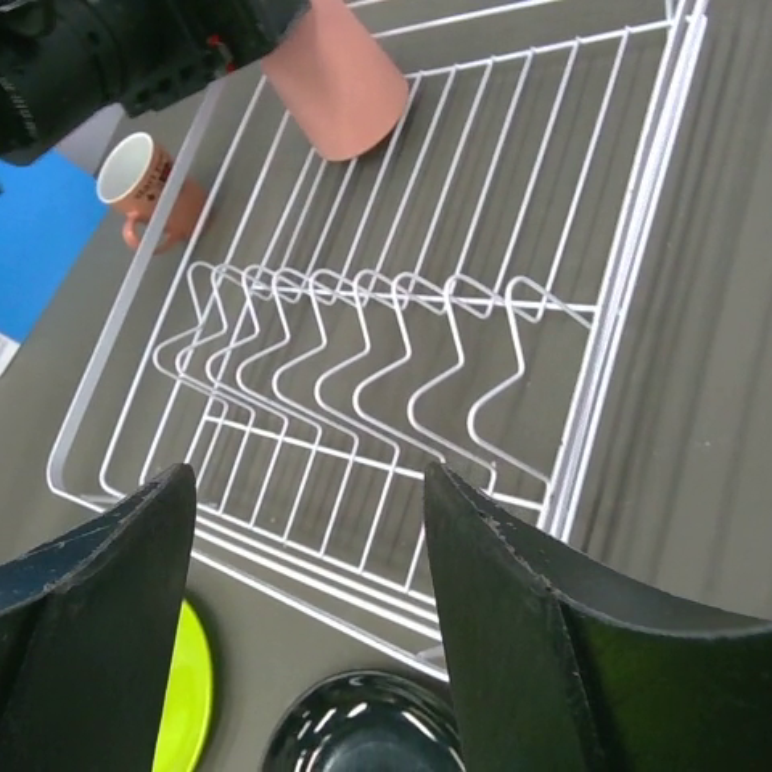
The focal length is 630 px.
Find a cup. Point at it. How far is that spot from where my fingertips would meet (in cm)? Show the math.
Where the fingertips would meet: at (309, 476), depth ≈ 14.9 cm
Cup: at (341, 87), depth ≈ 43.6 cm
Forward = object depth - fingertip depth = 43.6 - 14.9 = 28.7 cm
Right of the fingertips ≈ 1.5 cm
Down from the fingertips ≈ -23.1 cm
Distance = √(forward² + right² + down²) = √(28.7² + 1.5² + (-23.1)²) = 36.9 cm
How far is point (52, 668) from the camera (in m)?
0.069
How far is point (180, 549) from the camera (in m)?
0.130
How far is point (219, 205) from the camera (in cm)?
58.7
